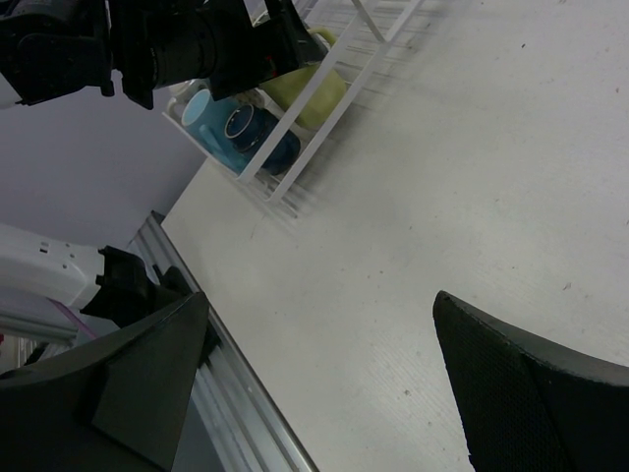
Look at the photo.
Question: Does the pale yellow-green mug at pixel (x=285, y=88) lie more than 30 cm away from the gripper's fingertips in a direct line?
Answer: yes

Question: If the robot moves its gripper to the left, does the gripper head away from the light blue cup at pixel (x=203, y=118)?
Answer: no

